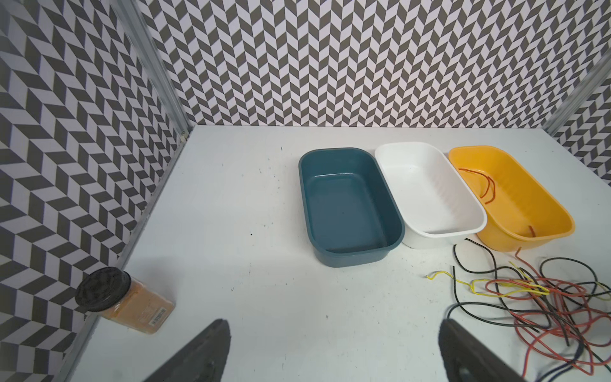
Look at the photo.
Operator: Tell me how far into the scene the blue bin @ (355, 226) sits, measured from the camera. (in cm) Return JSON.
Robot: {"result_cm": 41.8}
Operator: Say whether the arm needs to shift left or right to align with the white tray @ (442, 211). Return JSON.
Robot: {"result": "right"}
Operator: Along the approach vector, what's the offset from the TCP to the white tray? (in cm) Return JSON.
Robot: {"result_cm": 33.8}
